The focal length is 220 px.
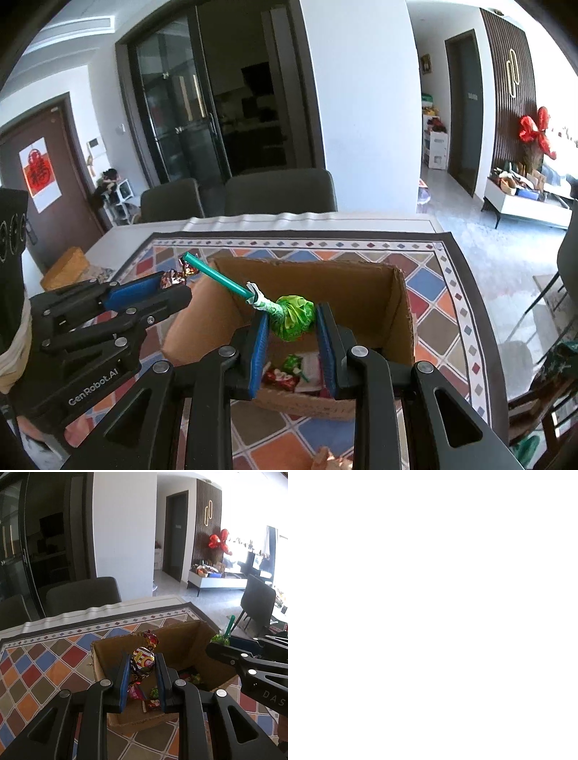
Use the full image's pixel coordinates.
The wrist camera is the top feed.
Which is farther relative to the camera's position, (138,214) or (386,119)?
(138,214)

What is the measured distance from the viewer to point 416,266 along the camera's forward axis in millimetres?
408

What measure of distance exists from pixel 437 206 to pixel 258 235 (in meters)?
2.111

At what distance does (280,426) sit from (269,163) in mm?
3408

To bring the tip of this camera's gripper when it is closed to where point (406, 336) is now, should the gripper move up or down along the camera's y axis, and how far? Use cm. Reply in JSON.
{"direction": "down", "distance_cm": 4.0}

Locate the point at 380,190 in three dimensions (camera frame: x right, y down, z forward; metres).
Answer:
(0.554, -0.370, 1.281)

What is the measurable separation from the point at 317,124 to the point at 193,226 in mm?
884

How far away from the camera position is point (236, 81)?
2598 mm

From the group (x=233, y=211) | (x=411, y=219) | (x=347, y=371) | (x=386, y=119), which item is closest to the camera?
(x=347, y=371)

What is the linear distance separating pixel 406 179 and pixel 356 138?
0.395 meters

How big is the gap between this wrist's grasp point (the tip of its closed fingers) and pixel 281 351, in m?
0.215

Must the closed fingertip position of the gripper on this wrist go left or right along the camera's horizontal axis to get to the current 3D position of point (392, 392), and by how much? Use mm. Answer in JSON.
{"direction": "right", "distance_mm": 29}

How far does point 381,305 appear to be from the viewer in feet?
0.848

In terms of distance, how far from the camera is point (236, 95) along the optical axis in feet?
9.095

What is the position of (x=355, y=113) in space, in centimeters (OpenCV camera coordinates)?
(35.1, -74.6, 102.5)

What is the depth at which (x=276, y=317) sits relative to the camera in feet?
0.342

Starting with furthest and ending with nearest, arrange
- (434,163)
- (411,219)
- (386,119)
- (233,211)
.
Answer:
1. (434,163)
2. (386,119)
3. (233,211)
4. (411,219)

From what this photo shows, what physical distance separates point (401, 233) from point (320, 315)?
477 mm

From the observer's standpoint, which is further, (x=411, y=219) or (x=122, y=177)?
(x=122, y=177)

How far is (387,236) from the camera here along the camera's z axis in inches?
19.75

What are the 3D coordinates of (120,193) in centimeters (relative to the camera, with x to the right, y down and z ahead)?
(-160.0, -52.0, 158.0)

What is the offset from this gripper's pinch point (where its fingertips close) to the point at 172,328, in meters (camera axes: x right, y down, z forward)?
(-0.124, 0.045, 0.067)

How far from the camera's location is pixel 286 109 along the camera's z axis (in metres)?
1.279

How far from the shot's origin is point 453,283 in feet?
1.151

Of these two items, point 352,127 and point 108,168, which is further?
point 108,168

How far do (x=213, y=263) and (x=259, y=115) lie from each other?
3.392 metres

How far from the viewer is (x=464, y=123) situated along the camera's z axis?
1.971 meters
